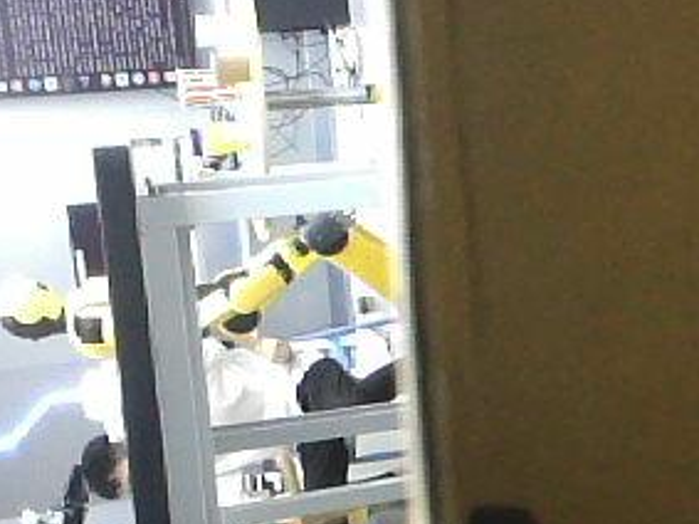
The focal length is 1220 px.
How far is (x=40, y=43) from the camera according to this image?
15.329 ft

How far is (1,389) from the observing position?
478.4cm

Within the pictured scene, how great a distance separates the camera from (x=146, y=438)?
1312 mm

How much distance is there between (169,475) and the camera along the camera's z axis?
51.65 inches

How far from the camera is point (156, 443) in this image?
1.313m

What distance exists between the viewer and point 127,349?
1307 millimetres

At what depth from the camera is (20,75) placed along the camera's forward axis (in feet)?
15.352
